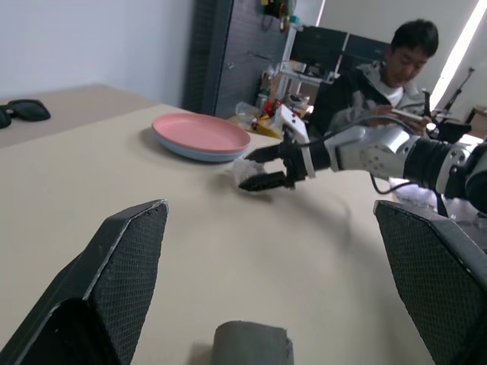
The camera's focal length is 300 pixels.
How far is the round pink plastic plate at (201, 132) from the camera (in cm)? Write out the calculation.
True span: about 19.0 cm
Edge pixels: (153, 123), (249, 142)
Apparent span = sqrt((249 - 153)^2 + (142 - 123)^2) = 98 px
Distance = focal length * true span / apparent span = 300 * 19.0 / 98 = 58.2 cm
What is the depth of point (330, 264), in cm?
35.8
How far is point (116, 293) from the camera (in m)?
0.07
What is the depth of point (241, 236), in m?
0.37
